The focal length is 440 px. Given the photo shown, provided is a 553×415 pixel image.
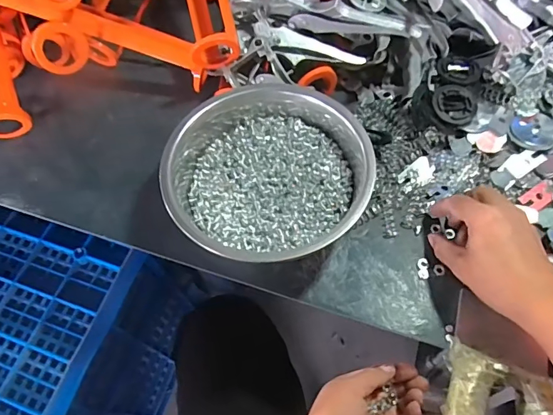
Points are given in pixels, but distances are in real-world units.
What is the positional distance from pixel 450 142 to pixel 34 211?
44.4 centimetres

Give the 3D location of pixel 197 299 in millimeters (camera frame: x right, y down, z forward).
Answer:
(-158, 183, 873)

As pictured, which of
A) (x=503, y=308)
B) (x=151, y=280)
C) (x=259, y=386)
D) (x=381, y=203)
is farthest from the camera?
(x=151, y=280)

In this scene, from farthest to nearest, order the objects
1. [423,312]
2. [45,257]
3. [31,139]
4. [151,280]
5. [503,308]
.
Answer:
[151,280], [45,257], [31,139], [423,312], [503,308]

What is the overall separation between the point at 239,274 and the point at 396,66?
31.0 centimetres

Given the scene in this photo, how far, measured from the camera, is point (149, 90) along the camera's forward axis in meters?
0.54

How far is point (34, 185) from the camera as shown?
1.558 ft

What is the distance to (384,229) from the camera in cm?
43.2

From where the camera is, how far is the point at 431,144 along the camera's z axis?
468 mm

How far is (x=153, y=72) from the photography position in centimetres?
55.6

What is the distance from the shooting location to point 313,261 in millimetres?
420

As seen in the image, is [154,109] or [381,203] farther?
[154,109]

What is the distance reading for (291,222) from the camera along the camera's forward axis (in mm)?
404

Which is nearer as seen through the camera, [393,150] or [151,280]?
[393,150]

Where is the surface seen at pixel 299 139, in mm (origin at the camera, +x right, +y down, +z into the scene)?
(23, -69, 441)

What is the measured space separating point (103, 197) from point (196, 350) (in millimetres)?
243

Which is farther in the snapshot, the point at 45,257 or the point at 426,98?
the point at 45,257

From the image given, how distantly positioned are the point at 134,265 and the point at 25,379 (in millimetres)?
196

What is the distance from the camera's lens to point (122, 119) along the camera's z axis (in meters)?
0.52

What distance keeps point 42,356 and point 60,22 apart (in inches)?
16.48

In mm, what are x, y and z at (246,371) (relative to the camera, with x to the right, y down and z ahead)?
(-39, 215, 573)

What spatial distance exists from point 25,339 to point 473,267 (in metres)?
0.57

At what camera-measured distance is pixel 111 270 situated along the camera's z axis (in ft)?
2.08
